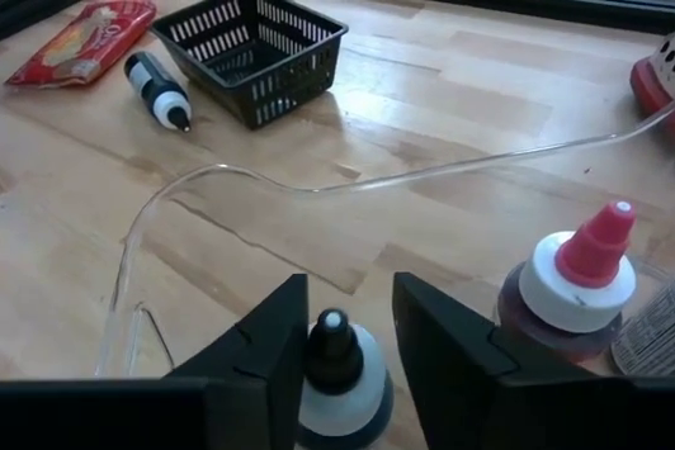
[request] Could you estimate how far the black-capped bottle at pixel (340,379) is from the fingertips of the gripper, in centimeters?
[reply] 2.5 cm
